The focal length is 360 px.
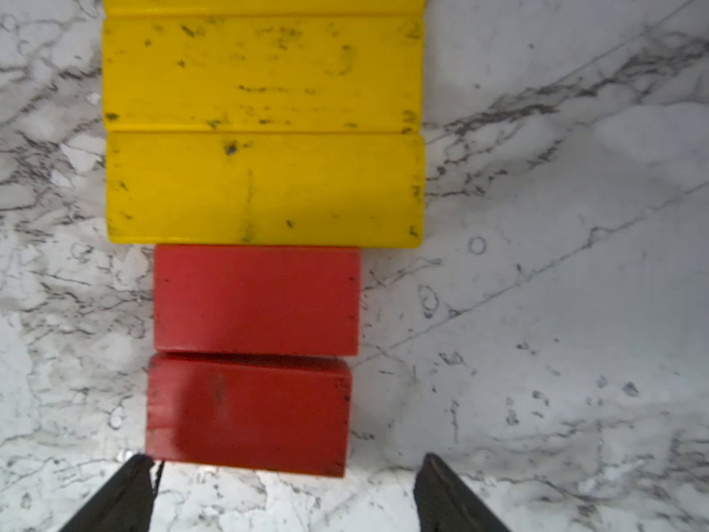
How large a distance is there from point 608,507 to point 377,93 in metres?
0.145

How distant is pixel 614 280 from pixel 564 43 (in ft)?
0.233

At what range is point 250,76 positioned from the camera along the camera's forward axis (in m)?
0.100

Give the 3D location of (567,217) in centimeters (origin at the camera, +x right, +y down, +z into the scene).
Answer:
(6.5, -1.4, 13.0)

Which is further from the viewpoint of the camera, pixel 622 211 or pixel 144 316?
pixel 622 211

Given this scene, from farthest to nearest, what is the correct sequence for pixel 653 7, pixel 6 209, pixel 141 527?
1. pixel 653 7
2. pixel 6 209
3. pixel 141 527

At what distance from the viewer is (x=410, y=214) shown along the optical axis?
107 millimetres

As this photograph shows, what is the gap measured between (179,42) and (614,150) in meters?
0.136

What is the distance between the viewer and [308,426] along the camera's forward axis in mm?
99

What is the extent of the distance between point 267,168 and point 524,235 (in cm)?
8.4

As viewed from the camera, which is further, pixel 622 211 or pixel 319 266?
pixel 622 211

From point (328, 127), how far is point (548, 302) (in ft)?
0.288

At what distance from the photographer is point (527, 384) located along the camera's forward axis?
0.131 meters

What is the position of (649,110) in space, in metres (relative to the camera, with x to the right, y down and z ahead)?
(0.089, -0.045, 0.133)

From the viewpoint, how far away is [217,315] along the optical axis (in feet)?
0.329

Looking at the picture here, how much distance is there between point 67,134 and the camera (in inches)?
4.16

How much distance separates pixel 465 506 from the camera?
0.263 feet

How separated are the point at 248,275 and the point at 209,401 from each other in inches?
1.36

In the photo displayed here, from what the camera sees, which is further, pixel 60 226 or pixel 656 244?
pixel 656 244

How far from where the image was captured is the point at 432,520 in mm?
95

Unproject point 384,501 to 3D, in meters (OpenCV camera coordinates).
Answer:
(0.009, 0.074, 0.125)

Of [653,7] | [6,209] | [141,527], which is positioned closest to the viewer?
[141,527]

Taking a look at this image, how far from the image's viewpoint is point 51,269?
0.348 feet
